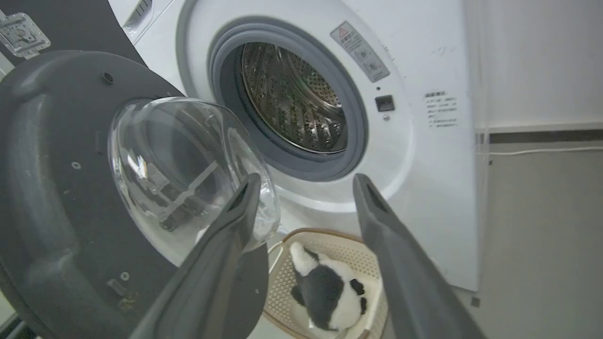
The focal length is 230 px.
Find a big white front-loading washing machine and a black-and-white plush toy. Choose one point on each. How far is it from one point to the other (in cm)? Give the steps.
Big white front-loading washing machine: pixel (346, 78), depth: about 30.8 cm
Black-and-white plush toy: pixel (327, 291), depth: about 52.1 cm
Difference across the image: about 40.0 cm
Depth difference = 52.1 - 30.8 = 21.3 cm
Total distance = sqrt(difference across the image^2 + depth difference^2) = sqrt(40.0^2 + 21.3^2) = 45.3 cm
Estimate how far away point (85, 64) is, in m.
0.262
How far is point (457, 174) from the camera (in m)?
0.294
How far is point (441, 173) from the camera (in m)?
0.305
